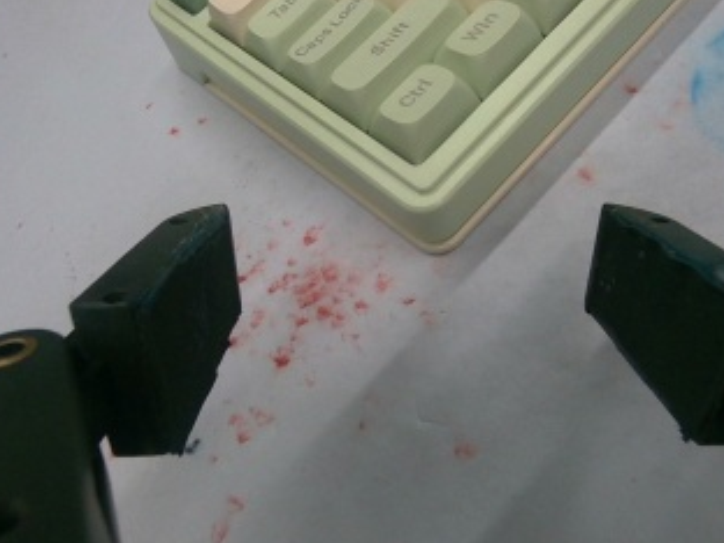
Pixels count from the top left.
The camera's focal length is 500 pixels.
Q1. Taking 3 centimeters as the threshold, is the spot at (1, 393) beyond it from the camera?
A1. Yes.

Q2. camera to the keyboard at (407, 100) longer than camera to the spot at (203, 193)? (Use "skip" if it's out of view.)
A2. No.

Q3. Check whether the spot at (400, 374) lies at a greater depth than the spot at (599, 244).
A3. Yes.

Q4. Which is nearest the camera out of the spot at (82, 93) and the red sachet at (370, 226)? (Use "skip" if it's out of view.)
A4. skip

